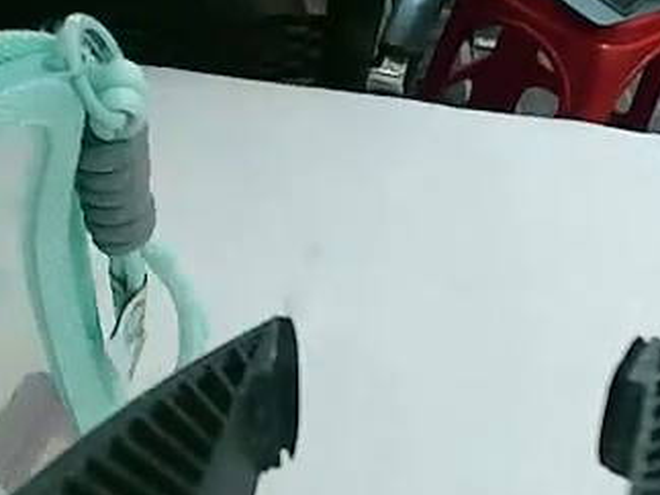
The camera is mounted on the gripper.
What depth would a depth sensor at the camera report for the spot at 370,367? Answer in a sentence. The depth of the spot at 370,367 is 37.1 centimetres.
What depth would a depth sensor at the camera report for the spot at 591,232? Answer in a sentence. The depth of the spot at 591,232 is 43.7 centimetres.
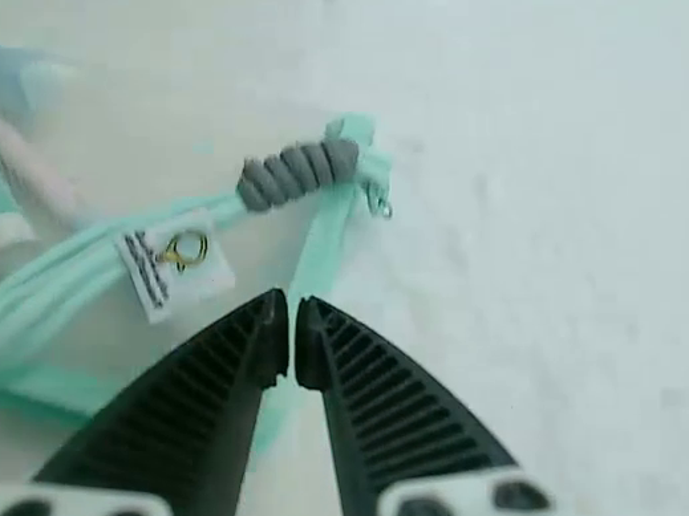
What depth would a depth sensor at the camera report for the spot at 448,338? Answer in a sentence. The depth of the spot at 448,338 is 20.9 centimetres.
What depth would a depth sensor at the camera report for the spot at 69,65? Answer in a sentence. The depth of the spot at 69,65 is 26.5 centimetres.
